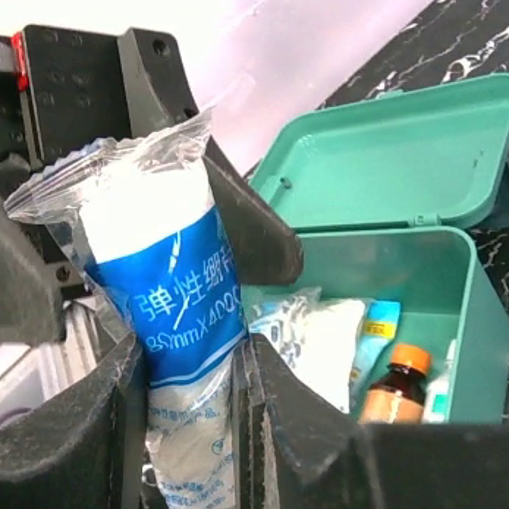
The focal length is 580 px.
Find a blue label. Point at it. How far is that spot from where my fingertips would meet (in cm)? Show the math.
Where the fingertips would meet: at (193, 341), depth ≈ 14.9 cm
Blue label: at (176, 289), depth ≈ 12.0 cm
Ahead = object depth - fingertip depth = 12.0 - 14.9 = -2.9 cm
Right of the fingertips ≈ -0.2 cm
Down from the fingertips ≈ -1.4 cm
Total distance = √(ahead² + right² + down²) = √((-2.9)² + (-0.2)² + (-1.4)²) = 3.2 cm
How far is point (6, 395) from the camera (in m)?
0.787
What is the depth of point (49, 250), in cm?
20.3
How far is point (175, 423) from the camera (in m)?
0.132
